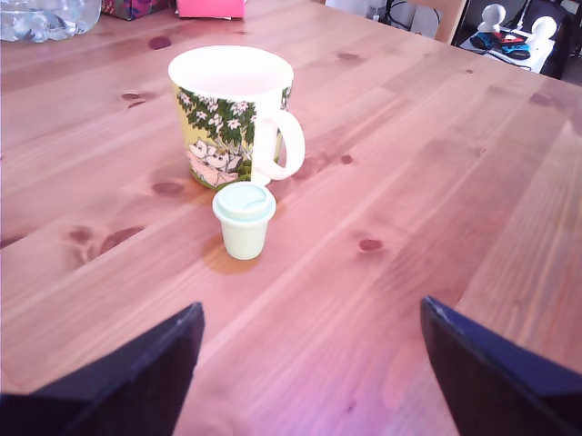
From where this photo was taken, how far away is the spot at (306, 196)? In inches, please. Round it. 12 in
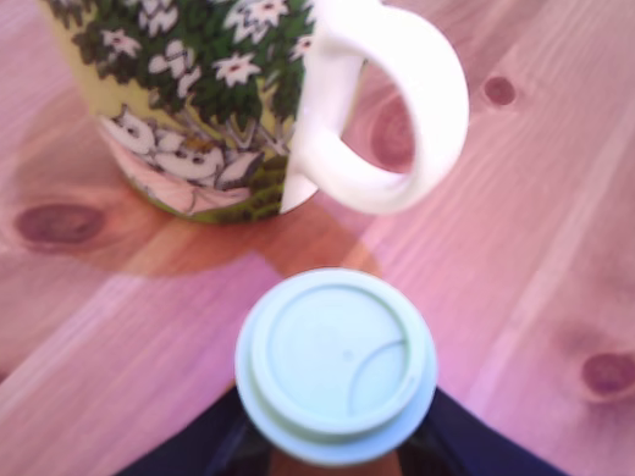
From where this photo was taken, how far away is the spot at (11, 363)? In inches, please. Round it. 5 in
